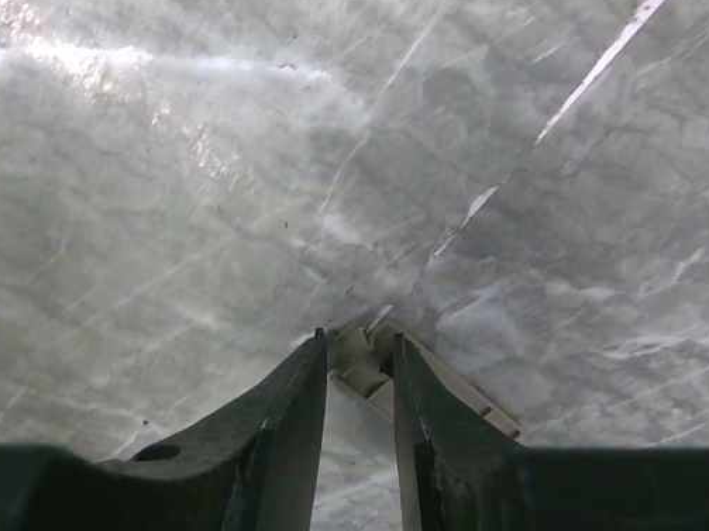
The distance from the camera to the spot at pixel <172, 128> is 13.3 centimeters.
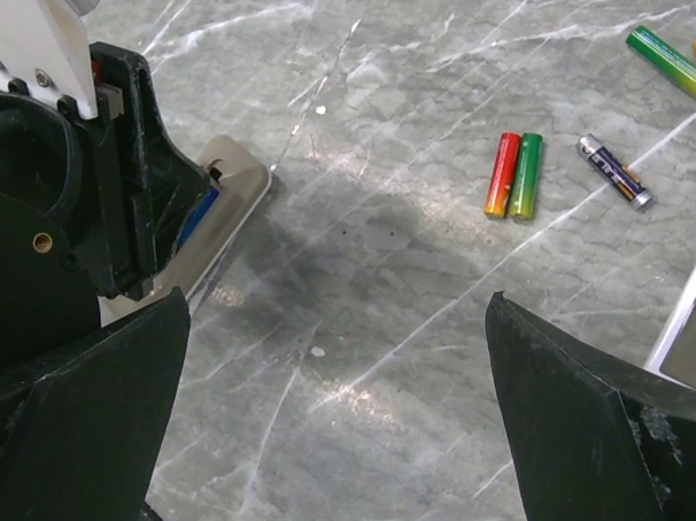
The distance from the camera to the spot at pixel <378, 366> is 27.8 centimeters.
